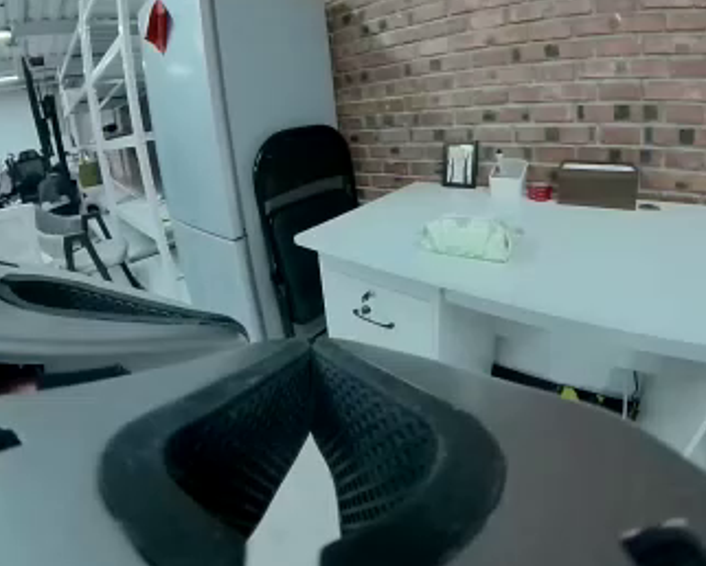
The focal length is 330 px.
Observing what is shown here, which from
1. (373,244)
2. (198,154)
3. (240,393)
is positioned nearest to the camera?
(240,393)

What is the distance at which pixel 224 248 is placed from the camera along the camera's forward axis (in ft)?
3.333

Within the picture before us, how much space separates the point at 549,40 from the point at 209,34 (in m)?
0.953

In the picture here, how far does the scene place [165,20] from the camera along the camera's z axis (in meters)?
0.688

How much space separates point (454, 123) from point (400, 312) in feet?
2.161

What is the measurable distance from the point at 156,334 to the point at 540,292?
52.4 cm

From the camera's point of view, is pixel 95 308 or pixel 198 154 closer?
pixel 95 308

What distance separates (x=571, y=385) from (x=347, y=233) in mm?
919

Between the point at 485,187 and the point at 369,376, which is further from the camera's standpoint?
the point at 485,187

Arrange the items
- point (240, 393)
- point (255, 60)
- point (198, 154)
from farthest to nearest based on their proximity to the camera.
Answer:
point (198, 154)
point (255, 60)
point (240, 393)

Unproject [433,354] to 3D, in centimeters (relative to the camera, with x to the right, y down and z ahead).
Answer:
(16.7, 15.2, 71.5)

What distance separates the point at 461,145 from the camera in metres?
0.974

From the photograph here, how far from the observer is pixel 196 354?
107mm

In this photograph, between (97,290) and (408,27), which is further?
(408,27)

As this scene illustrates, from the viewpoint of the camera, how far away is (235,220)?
0.935 m

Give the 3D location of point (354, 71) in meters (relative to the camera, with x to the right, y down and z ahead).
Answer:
(0.017, -0.790, 1.076)

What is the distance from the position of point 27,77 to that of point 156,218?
1.611 metres

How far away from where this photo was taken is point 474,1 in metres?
0.720

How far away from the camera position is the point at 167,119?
3.039 ft

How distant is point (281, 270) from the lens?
1.020m

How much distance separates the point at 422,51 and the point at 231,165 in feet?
2.386

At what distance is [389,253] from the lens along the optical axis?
66.7cm

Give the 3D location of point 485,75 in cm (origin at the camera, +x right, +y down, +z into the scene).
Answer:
(41.8, -59.4, 83.0)
